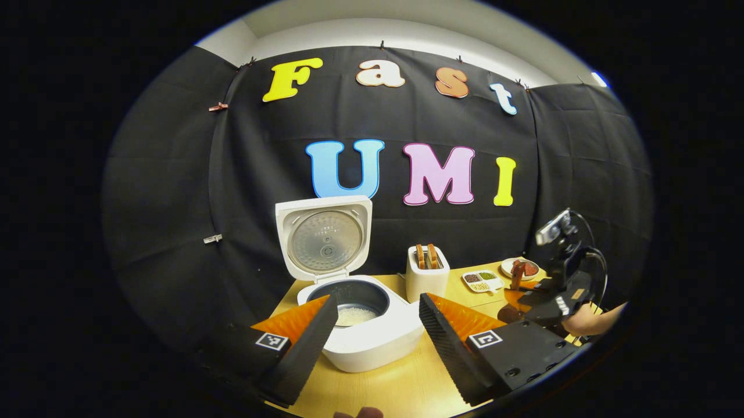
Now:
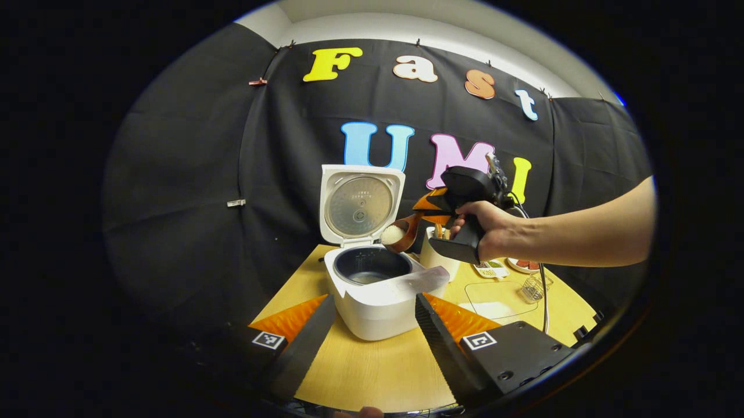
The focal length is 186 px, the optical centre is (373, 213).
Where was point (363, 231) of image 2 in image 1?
[335, 265]
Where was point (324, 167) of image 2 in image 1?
[278, 207]
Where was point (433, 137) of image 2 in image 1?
[406, 147]
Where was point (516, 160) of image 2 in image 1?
[499, 160]
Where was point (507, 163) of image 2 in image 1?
[489, 165]
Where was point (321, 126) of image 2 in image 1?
[285, 150]
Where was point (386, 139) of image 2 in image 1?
[355, 157]
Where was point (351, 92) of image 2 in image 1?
[313, 108]
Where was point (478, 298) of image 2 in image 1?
hidden
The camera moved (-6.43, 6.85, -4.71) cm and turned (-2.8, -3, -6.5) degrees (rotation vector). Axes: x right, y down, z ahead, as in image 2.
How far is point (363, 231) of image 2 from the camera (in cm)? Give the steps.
Match in image 1: (335, 265)
Lens distortion: too large to triangulate
Depth ≈ 55.1 cm
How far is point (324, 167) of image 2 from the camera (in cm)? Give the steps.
Match in image 1: (278, 207)
Lens distortion: too large to triangulate
Depth ≈ 41.5 cm
